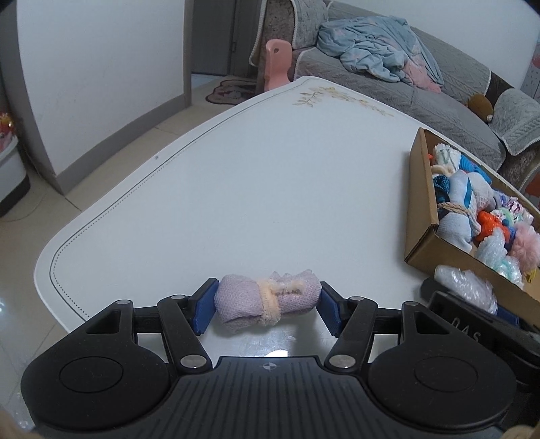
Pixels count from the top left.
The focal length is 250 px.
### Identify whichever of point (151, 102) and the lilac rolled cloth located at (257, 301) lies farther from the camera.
Point (151, 102)

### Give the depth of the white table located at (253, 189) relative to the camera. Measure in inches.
9.3 inches

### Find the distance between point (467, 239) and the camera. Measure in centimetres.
16.6 centimetres

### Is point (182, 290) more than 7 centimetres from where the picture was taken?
Yes

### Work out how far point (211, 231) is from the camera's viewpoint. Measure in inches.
7.9 inches

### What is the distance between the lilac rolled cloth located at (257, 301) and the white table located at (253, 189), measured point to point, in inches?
5.3 inches

